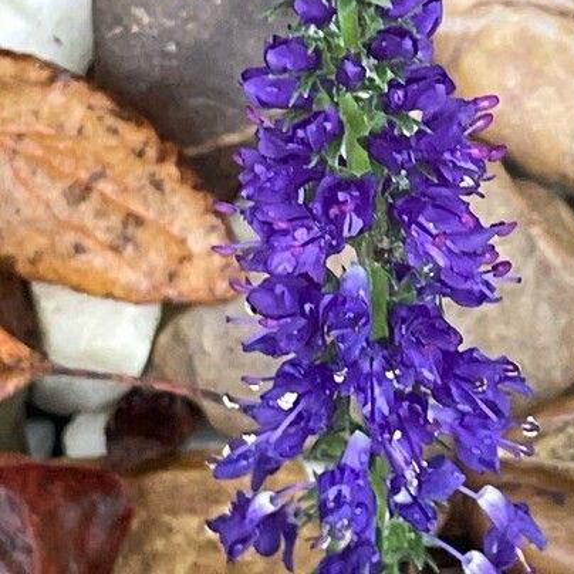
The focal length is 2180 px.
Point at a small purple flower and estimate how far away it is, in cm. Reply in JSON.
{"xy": [345, 203], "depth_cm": 22.3}
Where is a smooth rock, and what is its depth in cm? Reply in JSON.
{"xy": [553, 54], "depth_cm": 31.4}
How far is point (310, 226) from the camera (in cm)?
22.6
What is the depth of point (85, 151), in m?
0.312
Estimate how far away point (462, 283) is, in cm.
23.4
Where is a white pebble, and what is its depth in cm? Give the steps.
Position in the image: (90, 344)
Endpoints: (54, 412), (114, 300)
Apparent span = √((114 − 54)² + (412 − 300)²) = 127 px
True span ≈ 1.9 cm
Distance = focal length × true span / apparent span = 2180 × 1.9 / 127 = 32.6 cm
